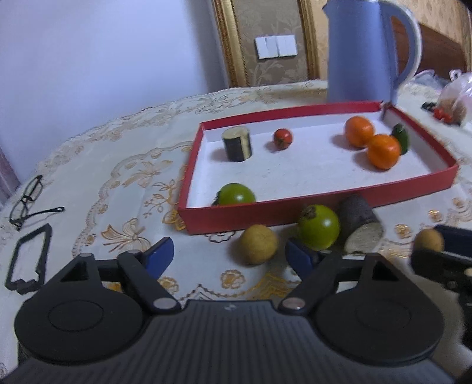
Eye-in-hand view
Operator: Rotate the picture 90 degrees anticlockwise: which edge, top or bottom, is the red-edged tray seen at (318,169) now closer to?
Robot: top
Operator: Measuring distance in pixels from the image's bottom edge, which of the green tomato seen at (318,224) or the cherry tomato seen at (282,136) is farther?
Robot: the cherry tomato
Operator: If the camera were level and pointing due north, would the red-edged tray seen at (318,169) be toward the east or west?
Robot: east
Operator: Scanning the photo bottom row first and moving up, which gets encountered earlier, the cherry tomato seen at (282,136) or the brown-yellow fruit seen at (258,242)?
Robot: the brown-yellow fruit
